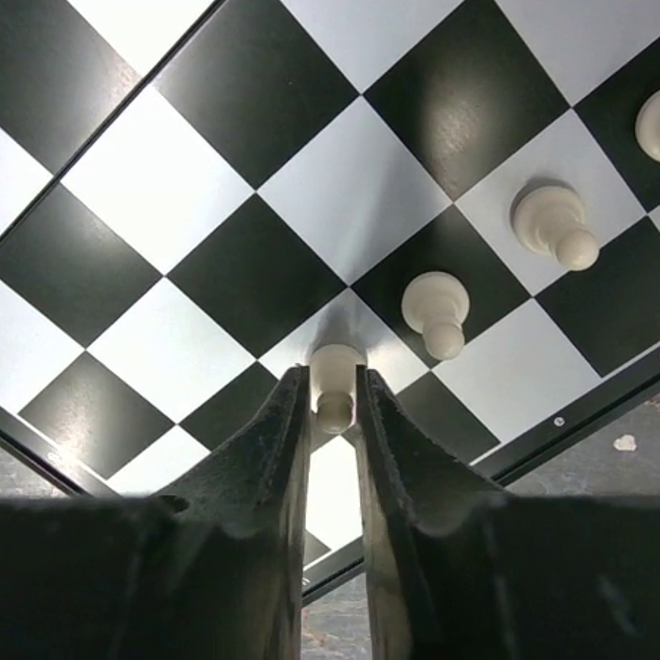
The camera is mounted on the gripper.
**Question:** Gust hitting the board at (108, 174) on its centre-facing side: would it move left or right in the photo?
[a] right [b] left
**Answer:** [b] left

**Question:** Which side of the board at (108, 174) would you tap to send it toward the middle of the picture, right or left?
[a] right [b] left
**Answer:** [b] left

